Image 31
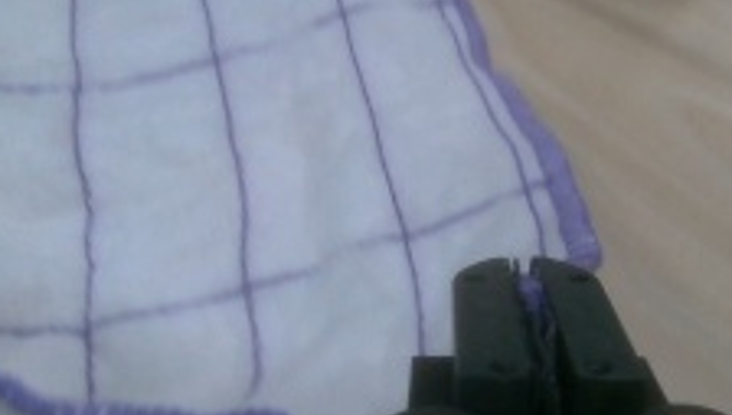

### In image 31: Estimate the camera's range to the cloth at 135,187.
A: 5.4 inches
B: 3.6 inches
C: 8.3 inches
C

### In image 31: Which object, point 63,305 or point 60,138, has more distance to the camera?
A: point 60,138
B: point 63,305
A

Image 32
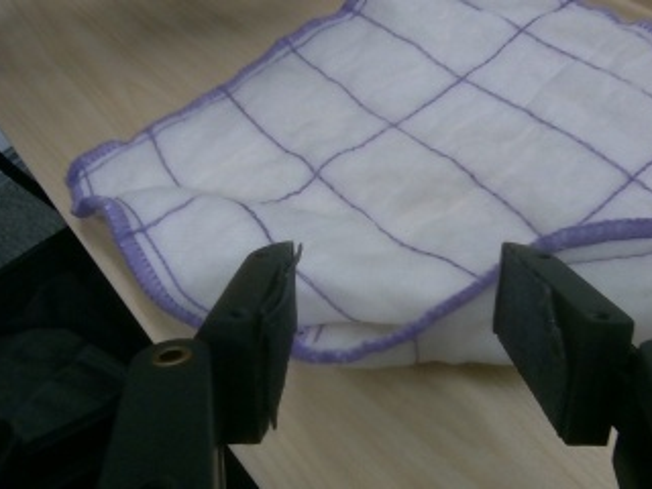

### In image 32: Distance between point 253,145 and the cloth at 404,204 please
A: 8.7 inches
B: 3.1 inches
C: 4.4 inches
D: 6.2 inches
B

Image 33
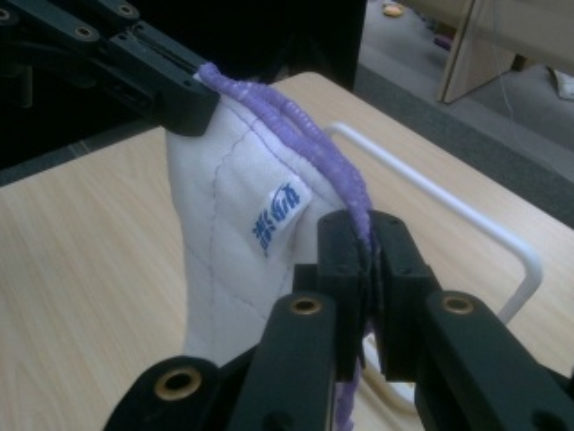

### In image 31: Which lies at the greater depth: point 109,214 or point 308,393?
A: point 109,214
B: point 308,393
A

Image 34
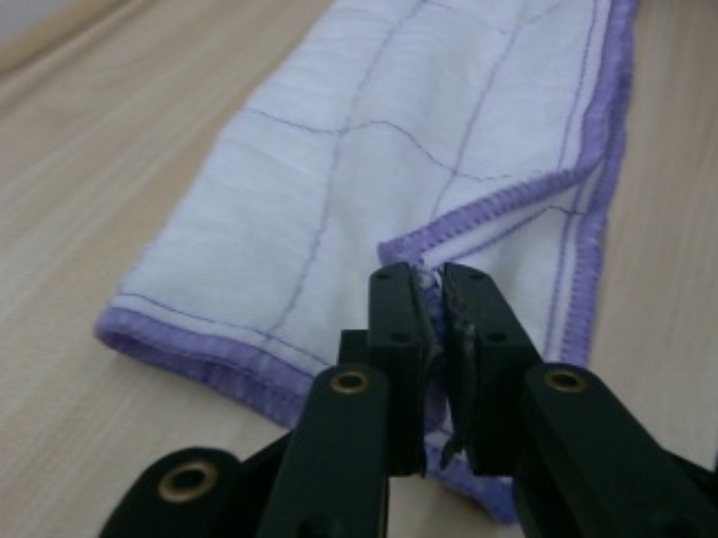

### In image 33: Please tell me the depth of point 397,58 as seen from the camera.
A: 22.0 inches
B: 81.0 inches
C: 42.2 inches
B

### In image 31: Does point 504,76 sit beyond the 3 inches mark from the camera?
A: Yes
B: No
A

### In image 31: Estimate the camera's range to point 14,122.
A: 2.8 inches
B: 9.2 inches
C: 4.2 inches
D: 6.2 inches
B

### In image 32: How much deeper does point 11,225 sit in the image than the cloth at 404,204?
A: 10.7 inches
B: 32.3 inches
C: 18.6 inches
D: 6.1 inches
B

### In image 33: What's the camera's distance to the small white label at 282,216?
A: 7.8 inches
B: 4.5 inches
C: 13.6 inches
B

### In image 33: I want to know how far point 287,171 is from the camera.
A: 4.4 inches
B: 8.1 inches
A

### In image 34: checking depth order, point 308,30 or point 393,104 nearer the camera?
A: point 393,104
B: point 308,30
A

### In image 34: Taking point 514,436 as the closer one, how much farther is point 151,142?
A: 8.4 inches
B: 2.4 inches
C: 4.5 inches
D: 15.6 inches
C

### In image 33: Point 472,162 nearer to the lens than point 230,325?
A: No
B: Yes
A

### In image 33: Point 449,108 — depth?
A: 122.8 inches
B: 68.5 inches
B

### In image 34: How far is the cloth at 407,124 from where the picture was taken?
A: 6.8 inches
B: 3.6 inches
A

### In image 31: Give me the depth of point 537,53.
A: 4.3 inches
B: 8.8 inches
B

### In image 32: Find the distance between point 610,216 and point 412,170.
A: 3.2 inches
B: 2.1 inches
A

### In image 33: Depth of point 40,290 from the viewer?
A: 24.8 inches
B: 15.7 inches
B

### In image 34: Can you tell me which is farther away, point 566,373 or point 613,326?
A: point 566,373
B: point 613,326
B

